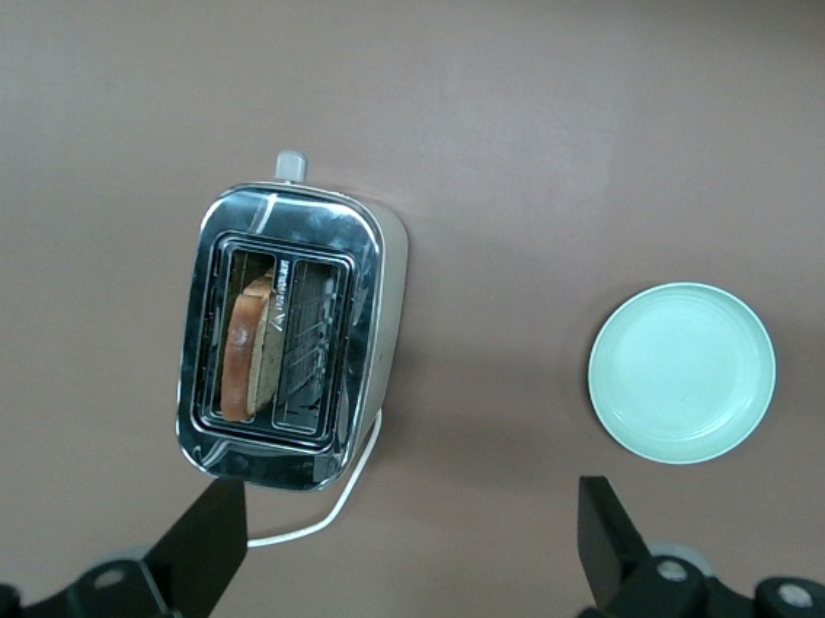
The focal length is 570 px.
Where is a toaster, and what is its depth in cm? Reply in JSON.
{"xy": [294, 304], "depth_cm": 46.3}
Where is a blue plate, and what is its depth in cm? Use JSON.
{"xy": [683, 356], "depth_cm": 61.5}
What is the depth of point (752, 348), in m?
0.607
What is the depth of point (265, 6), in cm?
60.9
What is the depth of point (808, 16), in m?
0.586
